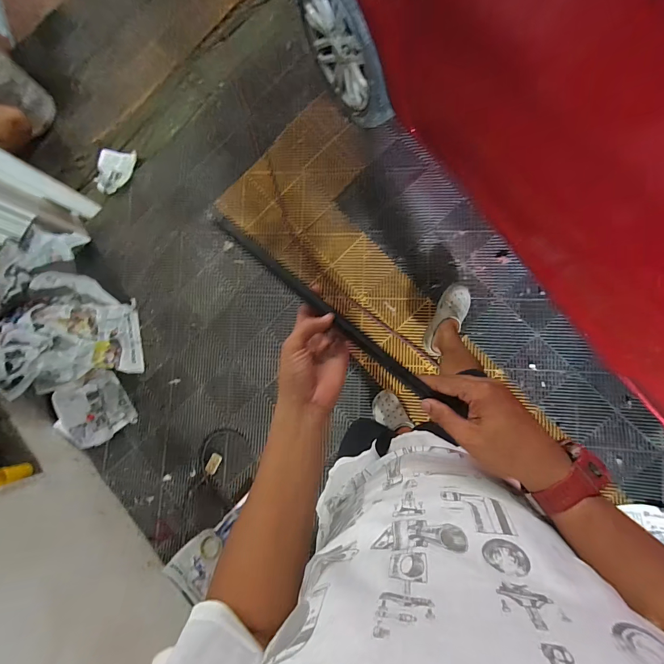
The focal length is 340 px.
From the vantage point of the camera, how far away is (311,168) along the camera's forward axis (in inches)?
59.83

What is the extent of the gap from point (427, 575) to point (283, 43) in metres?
2.009

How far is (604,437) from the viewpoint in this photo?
1.265 meters

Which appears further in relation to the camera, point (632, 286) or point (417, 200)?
point (417, 200)

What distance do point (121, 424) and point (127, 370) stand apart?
234 millimetres

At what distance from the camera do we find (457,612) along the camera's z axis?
0.721 ft

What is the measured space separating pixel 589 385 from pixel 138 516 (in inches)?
74.23

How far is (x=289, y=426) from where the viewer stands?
0.384 m

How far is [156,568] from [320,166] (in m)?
1.794

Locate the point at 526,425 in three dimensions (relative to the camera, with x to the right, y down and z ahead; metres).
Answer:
(0.189, 0.091, 0.332)

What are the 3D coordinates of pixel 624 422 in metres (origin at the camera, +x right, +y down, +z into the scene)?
(1.079, 0.334, 1.259)

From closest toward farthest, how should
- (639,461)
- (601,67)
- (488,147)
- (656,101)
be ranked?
(656,101)
(601,67)
(488,147)
(639,461)

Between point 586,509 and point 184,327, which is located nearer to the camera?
point 586,509

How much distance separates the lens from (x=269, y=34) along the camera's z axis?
154.2 cm

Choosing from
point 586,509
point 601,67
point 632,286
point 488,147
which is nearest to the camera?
point 586,509

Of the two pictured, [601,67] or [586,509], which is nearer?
[586,509]

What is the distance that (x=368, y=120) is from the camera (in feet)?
4.346

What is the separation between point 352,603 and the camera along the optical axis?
22.9 cm

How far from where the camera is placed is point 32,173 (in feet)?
4.212

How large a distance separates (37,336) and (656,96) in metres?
1.894

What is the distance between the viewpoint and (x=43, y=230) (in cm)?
130.3

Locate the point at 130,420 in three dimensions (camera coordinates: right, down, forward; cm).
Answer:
(-88.6, 39.0, 149.9)

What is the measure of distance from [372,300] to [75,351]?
1216 mm
